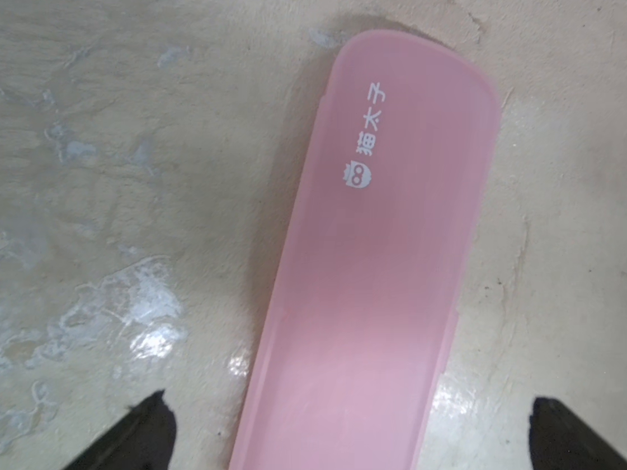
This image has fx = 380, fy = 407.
Prompt: if the hand moves 0.09 metres straight ahead, does it still fall short of the pink case at <359, 323>
Response: no

